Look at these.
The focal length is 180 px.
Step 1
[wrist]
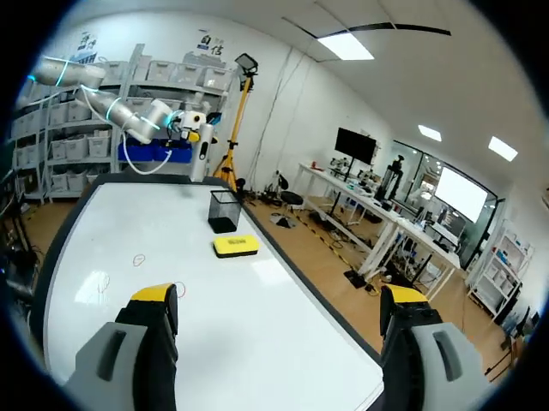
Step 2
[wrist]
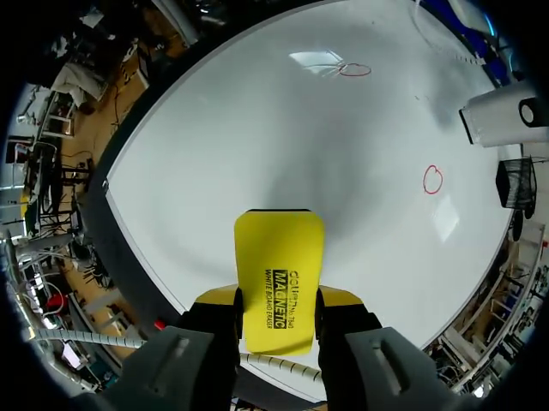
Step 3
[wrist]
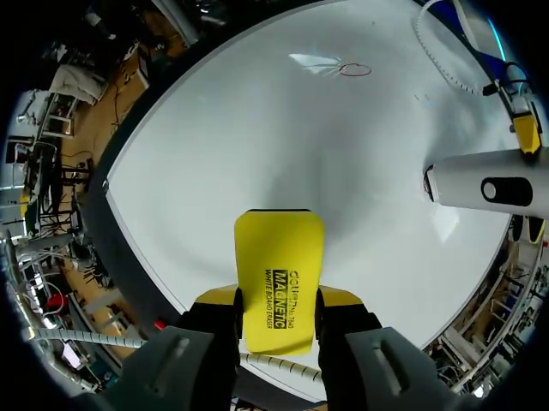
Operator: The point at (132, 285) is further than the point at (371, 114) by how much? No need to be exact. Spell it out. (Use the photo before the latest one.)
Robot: Five centimetres
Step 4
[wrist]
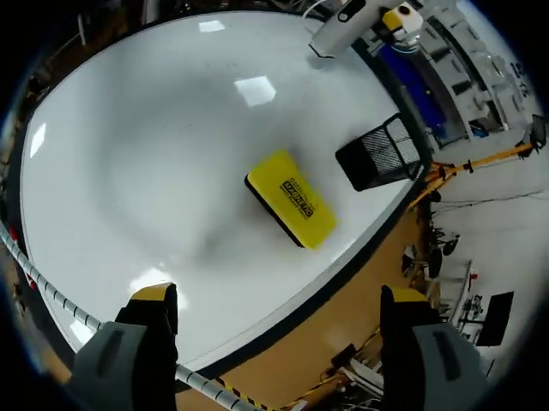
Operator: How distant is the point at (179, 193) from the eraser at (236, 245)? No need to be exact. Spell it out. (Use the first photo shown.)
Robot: Thirty-seven centimetres
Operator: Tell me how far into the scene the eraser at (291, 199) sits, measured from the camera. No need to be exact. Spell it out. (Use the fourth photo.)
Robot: Nineteen centimetres
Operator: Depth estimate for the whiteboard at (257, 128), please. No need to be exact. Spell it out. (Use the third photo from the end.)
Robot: Seventeen centimetres
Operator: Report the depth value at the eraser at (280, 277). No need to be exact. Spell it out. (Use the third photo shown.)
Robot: Nine centimetres
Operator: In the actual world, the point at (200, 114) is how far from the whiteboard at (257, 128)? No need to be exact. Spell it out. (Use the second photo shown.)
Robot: Seven centimetres
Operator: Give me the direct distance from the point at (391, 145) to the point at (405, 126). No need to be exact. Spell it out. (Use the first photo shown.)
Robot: One hundred twenty-one centimetres
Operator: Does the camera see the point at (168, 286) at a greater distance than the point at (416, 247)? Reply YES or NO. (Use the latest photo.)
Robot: NO
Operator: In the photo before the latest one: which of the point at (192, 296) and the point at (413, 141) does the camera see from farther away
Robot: The point at (192, 296)
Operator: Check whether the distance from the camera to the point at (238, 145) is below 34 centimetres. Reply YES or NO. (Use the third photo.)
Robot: YES
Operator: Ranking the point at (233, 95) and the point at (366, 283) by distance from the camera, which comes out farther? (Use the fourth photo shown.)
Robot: The point at (366, 283)
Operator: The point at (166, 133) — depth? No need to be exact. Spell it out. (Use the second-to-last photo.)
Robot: Eighteen centimetres
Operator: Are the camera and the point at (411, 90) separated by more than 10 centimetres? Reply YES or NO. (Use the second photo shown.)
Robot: YES
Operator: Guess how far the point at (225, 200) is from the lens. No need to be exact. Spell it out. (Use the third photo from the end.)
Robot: Eighteen centimetres
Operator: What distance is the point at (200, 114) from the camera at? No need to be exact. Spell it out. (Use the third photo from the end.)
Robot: Seventeen centimetres
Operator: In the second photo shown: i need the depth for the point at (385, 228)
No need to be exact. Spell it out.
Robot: Seventeen centimetres
